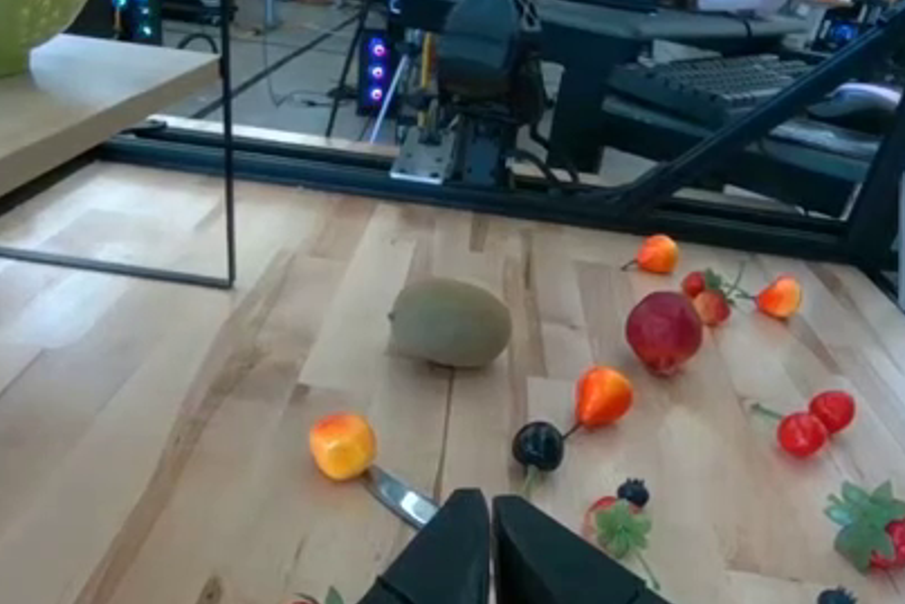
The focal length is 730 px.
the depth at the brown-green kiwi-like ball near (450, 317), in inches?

16.6

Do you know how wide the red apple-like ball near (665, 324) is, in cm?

4.5

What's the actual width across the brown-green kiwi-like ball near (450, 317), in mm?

49

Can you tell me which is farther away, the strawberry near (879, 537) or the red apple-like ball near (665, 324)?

red apple-like ball

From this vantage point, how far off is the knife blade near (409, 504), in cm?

33.2

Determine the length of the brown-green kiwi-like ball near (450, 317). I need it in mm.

71

